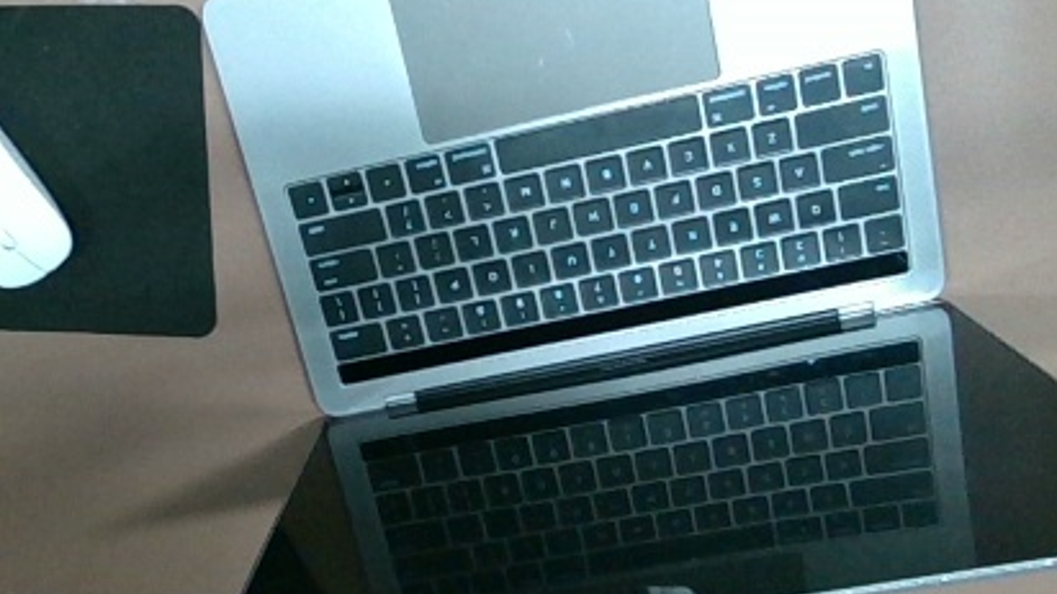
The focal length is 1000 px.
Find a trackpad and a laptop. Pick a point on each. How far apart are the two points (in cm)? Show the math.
Trackpad: at (554, 16), depth ≈ 43.6 cm
Laptop: at (595, 140), depth ≈ 44.9 cm
Difference in the image plane ≈ 5.6 cm
Depth difference = 44.9 − 43.6 = 1.3 cm
Distance = √(difference in the image plane² + depth difference²) = √(5.6² + 1.3²) = 5.7 cm
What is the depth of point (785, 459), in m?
0.360
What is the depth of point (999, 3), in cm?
42.4
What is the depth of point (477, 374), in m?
0.485
